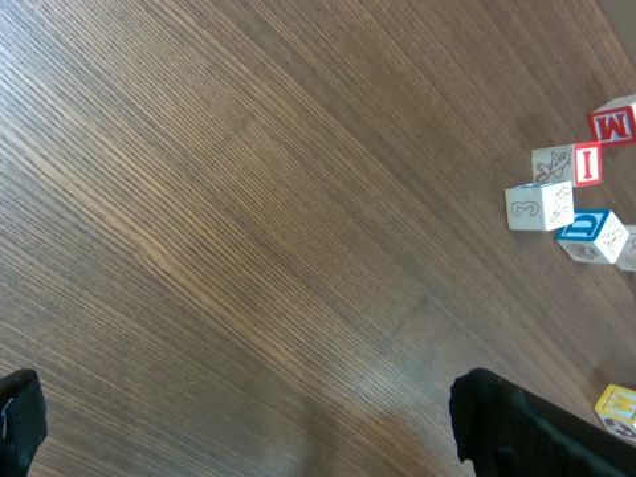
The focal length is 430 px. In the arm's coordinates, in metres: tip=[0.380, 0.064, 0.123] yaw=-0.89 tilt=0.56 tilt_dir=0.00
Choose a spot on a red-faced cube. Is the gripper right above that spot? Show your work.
Red-faced cube: pixel (627, 119)
Going straight down, the gripper lands at: (156, 295)
Error right in the picture ≈ 0.347 m
Error up in the picture ≈ 0.120 m
Picture right, in the arm's axes = (cos(yaw), sin(yaw)) = (cos(-0.89), sin(-0.89)) = (0.629, -0.777)
Picture up, in the arm's axes = (-sin(yaw), cos(yaw)) = (0.777, 0.629)
Move = error right * picture right + error up * picture up = 0.347 * (0.629, -0.777) + 0.120 * (0.777, 0.629) = (0.312, -0.194) m
Goal = tip + move = (0.380, 0.064) + (0.312, -0.194) = (0.692, -0.130) m
Length of the move = sqrt(0.312^2 + (-0.194)^2) = 0.367 m
Lined up (within 0.02 m)? 0.367 >= 0.02, so no
